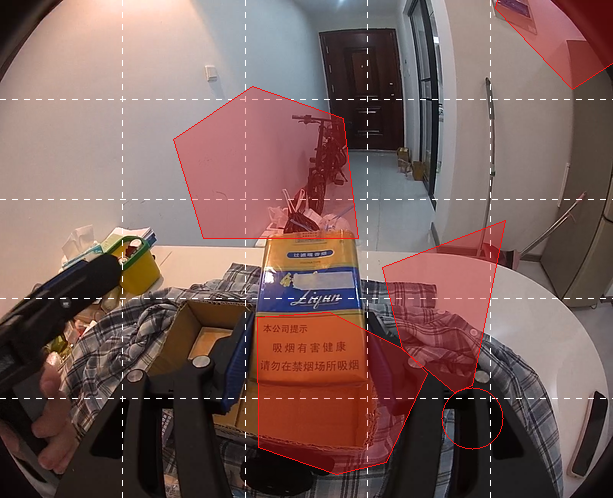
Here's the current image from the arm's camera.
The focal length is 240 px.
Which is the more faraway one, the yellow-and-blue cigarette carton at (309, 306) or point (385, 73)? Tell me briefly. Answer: My answer is point (385, 73).
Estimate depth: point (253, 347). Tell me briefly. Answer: That's 99 mm.
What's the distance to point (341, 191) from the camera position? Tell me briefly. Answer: Roughly 2457 mm.
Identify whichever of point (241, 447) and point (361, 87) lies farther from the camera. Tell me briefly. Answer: Point (361, 87) sits farther back.
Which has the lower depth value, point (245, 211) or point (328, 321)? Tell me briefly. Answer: Point (328, 321) is closer to the camera.
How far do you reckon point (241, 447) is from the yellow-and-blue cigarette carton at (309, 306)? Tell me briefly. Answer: About 215 mm, straight-line.
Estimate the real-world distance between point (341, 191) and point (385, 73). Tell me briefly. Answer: Somewhere around 2371 mm.
